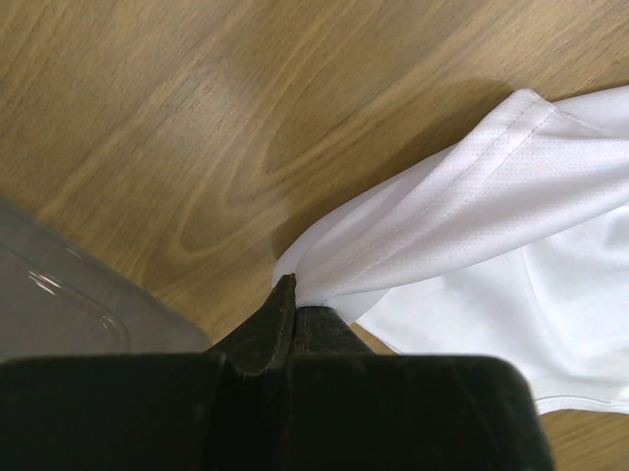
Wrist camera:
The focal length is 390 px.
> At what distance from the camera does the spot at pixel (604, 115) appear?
15.4 cm
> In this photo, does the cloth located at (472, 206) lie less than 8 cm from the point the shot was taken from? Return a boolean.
false
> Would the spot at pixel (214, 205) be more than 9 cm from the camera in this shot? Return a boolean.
true
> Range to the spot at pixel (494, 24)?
14.1 cm
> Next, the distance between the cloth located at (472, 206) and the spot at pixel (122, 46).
14.2 cm
